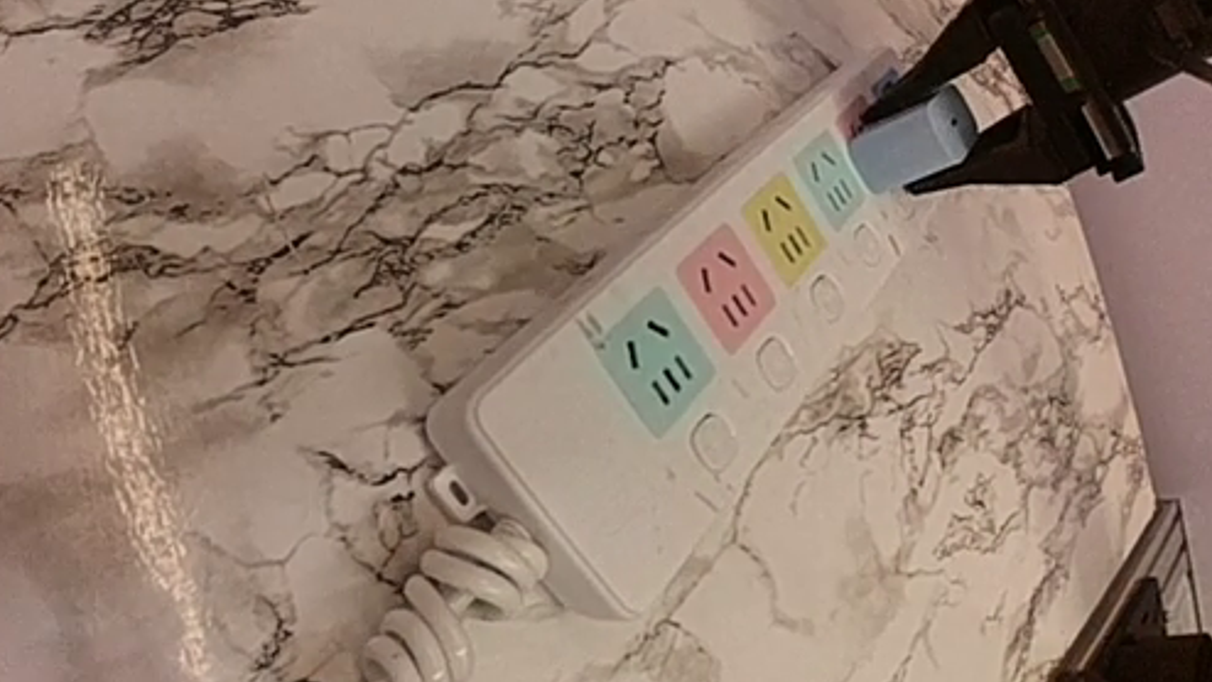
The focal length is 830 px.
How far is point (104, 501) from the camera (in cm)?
15.9
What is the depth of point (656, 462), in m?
0.233
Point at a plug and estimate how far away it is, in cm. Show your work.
Position in the image: (913, 143)
Edges: (900, 113), (930, 176)
Size in the image = sqrt((930 - 900)^2 + (176 - 113)^2) = 70 px
Actual size: about 2.9 cm
Distance = focal length * actual size / size in the image = 830 * 2.9 / 70 = 34.4 cm
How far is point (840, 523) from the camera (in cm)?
32.5
